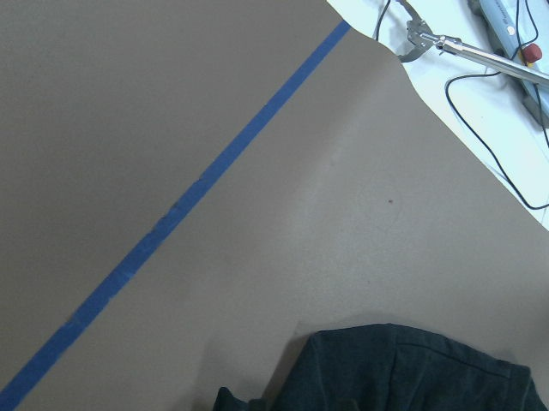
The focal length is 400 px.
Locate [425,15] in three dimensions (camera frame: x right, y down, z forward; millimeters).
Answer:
(227, -289, 598)

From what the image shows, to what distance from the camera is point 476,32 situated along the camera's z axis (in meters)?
0.647

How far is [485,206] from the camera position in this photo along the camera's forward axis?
0.371 metres

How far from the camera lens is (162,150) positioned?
0.815 ft

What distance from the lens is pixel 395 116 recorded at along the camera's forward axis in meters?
0.351

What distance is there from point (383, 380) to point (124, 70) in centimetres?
26.5

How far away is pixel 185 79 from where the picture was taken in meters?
0.270

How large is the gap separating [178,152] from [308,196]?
0.095 m

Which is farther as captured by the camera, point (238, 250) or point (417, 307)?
point (417, 307)

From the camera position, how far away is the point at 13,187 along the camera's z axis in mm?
207

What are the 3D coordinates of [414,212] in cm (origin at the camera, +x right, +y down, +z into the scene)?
(11.5, 0.4, 32.9)

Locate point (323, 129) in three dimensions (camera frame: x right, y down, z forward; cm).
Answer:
(3.8, -6.1, 31.0)

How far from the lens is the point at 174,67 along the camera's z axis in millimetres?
269

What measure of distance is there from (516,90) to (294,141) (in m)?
0.543

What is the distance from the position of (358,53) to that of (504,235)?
215 mm

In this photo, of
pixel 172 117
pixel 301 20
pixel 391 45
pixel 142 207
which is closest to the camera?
pixel 142 207

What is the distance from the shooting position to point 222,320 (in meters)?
0.236

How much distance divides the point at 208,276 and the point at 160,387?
0.065 metres

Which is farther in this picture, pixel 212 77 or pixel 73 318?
pixel 212 77

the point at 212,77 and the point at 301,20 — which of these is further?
the point at 301,20

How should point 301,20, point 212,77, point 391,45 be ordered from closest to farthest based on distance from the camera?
point 212,77 → point 301,20 → point 391,45

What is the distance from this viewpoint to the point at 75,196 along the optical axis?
219 millimetres

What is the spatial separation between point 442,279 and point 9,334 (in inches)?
11.55
